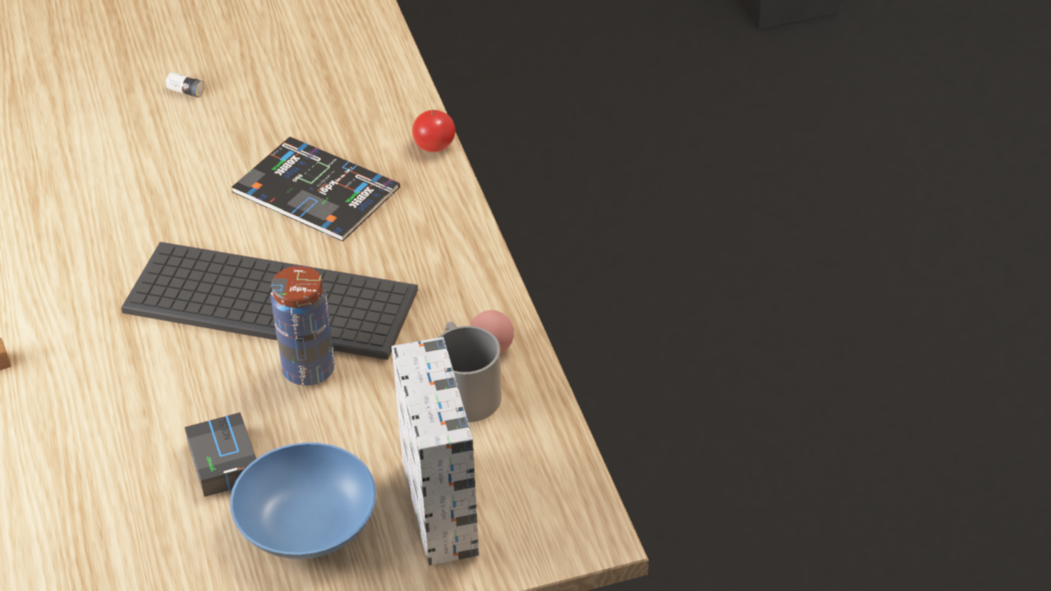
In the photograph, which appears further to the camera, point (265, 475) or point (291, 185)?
point (291, 185)

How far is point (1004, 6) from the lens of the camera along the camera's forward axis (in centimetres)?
401.2

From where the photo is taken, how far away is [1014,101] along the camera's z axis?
3.778 metres

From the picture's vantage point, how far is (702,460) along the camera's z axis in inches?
122.20

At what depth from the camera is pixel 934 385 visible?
321.9 cm

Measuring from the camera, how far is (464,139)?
146.34 inches

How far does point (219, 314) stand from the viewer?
2.394 m

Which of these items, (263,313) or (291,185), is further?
(291,185)

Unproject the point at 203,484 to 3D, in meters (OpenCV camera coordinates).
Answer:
(-0.373, 0.219, 2.183)

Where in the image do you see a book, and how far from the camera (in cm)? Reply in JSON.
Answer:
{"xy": [315, 188], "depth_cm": 258.1}

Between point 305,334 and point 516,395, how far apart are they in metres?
0.269

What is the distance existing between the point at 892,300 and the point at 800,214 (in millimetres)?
272

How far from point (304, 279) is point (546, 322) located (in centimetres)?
114.1

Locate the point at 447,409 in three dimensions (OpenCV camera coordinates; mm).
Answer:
(-84, 122, 2024)

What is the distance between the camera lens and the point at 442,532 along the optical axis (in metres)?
2.085

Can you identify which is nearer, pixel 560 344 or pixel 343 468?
pixel 343 468

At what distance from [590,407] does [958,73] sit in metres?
1.200

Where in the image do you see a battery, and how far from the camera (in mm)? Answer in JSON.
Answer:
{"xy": [185, 84], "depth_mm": 2733}

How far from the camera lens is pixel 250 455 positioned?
2.205 m
